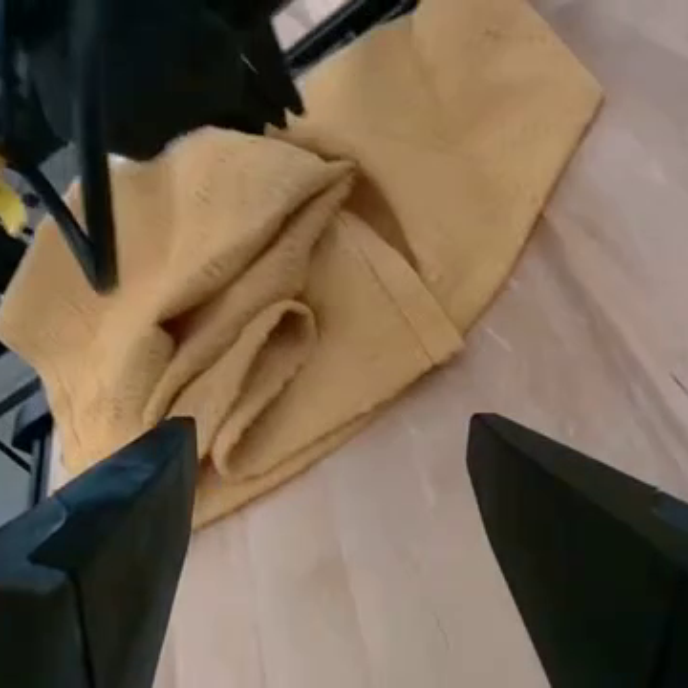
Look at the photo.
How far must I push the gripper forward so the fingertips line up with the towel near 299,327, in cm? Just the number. 17.6
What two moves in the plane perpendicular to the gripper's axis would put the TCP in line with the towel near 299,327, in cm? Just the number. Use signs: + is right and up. (-0.2, -3.7)
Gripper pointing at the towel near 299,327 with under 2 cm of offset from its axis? no
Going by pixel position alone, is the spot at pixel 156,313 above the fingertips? yes
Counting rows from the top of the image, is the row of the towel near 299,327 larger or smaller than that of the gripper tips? smaller
